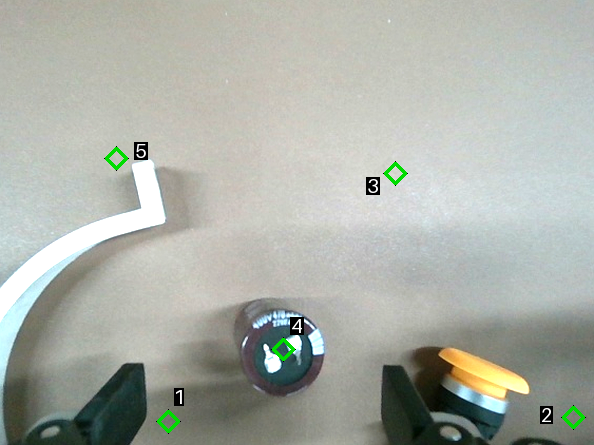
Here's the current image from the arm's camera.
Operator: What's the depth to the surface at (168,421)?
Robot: ~171 mm
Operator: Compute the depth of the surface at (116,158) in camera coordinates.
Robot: ~176 mm
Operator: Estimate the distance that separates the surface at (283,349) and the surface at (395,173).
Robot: ~107 mm
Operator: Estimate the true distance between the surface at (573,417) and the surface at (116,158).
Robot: ~262 mm
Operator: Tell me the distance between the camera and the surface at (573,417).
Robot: ~214 mm
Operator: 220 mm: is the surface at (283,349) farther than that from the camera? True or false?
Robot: false
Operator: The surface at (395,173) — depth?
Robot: ~203 mm
